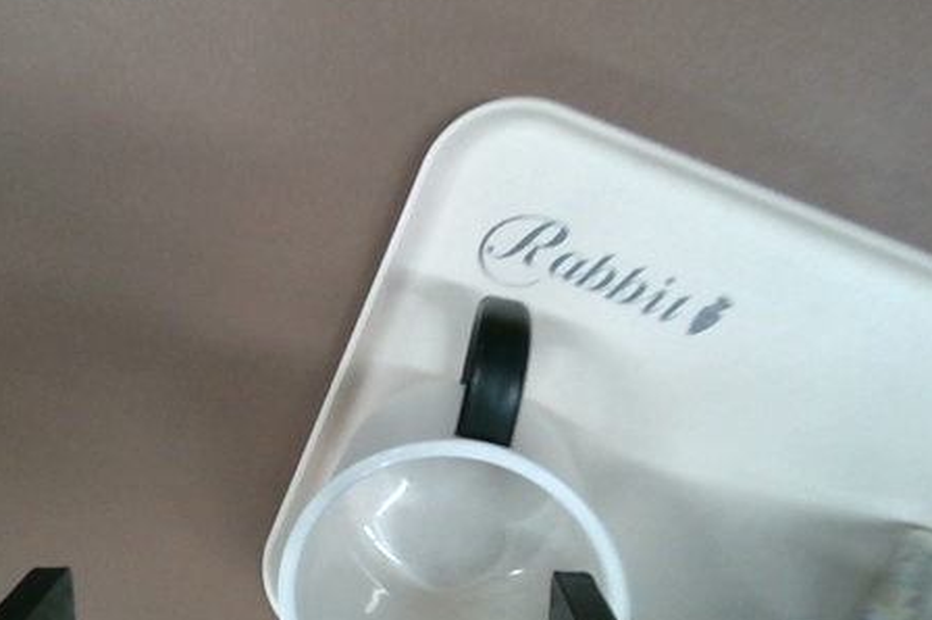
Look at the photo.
Input: For the black handle to stay on its side of the gripper but get farther away, must it move left or right in the camera's view?
1: left
2: right
Output: 2
Input: Which edge of the photo, left or right, is the tray seen at 783,390 nearer to?
1: right
2: left
Output: 1
Input: Which image half, left or right, should the arm drop a lid in so it shares a side with the part of the tray seen at 783,390?
1: left
2: right
Output: 2
